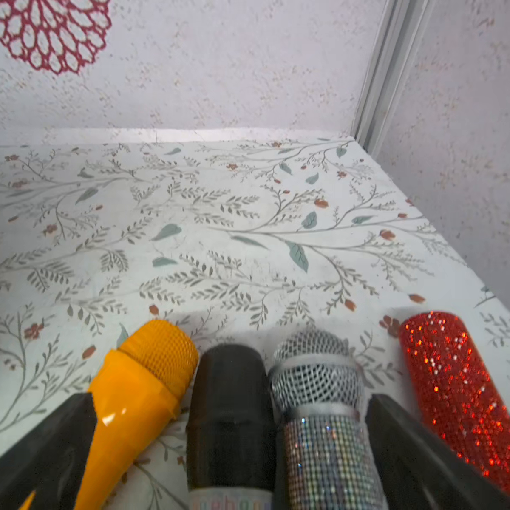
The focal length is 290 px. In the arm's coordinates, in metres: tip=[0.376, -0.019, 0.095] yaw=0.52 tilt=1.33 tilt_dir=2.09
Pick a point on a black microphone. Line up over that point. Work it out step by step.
Black microphone: at (230, 415)
Where the gripper would land: (231, 459)
Offset right in the picture ≈ -0.001 m
Offset up in the picture ≈ 0.016 m
Picture right, in the arm's axes = (cos(yaw), sin(yaw)) = (cos(0.52), sin(0.52)) = (0.868, 0.497)
Picture up, in the arm's axes = (-sin(yaw), cos(yaw)) = (-0.497, 0.868)
Move = offset right · picture right + offset up · picture up = -0.001 · (0.868, 0.497) + 0.016 · (-0.497, 0.868) = (-0.009, 0.013) m
Target = tip + move = (0.376, -0.019) + (-0.009, 0.013) = (0.367, -0.006) m
Distance to move = √((-0.009)² + 0.013²) = 0.016 m
Already lined up (within 0.02 m)? 0.016 < 0.02, so yes
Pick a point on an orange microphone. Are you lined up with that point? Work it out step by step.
Orange microphone: at (134, 398)
Where the gripper would land: (231, 459)
Offset right in the picture ≈ -0.048 m
Offset up in the picture ≈ 0.023 m
Picture right, in the arm's axes = (cos(yaw), sin(yaw)) = (cos(0.52), sin(0.52)) = (0.868, 0.497)
Picture up, in the arm's axes = (-sin(yaw), cos(yaw)) = (-0.497, 0.868)
Move = offset right · picture right + offset up · picture up = -0.048 · (0.868, 0.497) + 0.023 · (-0.497, 0.868) = (-0.053, -0.004) m
Target = tip + move = (0.376, -0.019) + (-0.053, -0.004) = (0.323, -0.023) m
Distance to move = √((-0.053)² + (-0.004)²) = 0.053 m
Lined up (within 0.02 m)? 0.053 ≥ 0.02, so no
